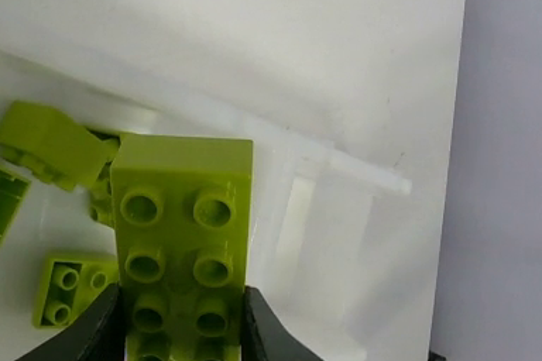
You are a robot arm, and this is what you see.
Query: If the image were mirrored left to right before planning, on which side, right or left, would the long lime green brick located at (x=178, y=188) appear?
Result: right
Query: Dragging both straight at the camera, does the long lime green brick located at (x=178, y=188) reach it after the lime green two-by-four brick located at (x=37, y=136)?
Result: no
Query: Scanning the image from right to left, would you reach the lime green two-by-four brick located at (x=37, y=136) after or before the gripper?
Result: after
Query: If this image had been mistakenly mirrored left-to-right, on which side of the long lime green brick located at (x=178, y=188) would the lime green two-by-four brick located at (x=37, y=136) appear, left or right?
Result: right
